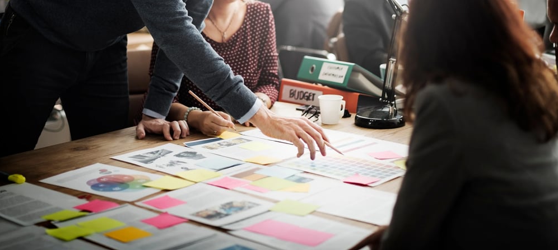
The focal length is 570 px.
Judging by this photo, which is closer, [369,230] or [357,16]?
[369,230]

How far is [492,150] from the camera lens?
2.64 feet

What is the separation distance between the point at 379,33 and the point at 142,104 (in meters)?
1.70

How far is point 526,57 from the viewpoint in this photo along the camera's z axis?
88 centimetres

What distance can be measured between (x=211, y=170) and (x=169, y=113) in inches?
25.2

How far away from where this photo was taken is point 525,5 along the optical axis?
362cm

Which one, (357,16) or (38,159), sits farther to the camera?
(357,16)

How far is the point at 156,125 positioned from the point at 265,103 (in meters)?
0.49

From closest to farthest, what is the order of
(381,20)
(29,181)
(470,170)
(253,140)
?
(470,170)
(29,181)
(253,140)
(381,20)

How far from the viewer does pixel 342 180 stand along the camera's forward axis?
1.30 m

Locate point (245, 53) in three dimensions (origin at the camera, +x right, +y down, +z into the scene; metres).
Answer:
(-0.13, -0.28, 2.27)

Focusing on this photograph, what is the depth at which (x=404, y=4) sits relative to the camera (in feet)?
6.01

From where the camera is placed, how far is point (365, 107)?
2045 mm

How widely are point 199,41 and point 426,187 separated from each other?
81cm

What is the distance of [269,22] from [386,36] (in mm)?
1217

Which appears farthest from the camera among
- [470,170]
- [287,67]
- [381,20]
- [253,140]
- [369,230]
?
[287,67]

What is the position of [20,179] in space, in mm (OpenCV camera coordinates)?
(-575, 121, 1269)

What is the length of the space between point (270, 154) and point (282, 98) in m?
0.77

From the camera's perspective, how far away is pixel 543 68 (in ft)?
3.12

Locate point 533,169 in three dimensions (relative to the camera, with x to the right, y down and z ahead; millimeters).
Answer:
(377, 66, 847)

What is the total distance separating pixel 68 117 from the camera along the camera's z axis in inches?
77.6

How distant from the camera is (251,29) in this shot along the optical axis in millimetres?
2281

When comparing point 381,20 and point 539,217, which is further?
point 381,20
